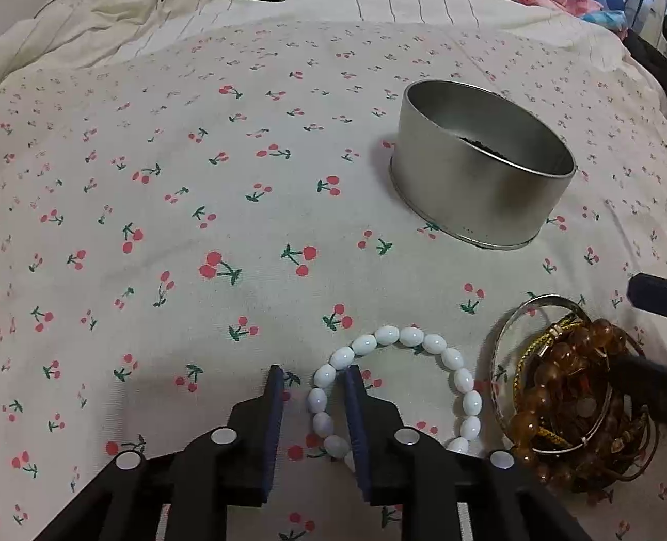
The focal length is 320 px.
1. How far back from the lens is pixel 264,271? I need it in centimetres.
13.3 centimetres
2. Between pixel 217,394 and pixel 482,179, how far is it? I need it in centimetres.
13.8 centimetres
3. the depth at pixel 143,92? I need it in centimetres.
22.3 centimetres
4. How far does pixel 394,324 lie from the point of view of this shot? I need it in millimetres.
123 millimetres
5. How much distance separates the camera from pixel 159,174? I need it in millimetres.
164 millimetres
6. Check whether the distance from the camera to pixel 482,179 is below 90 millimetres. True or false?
false
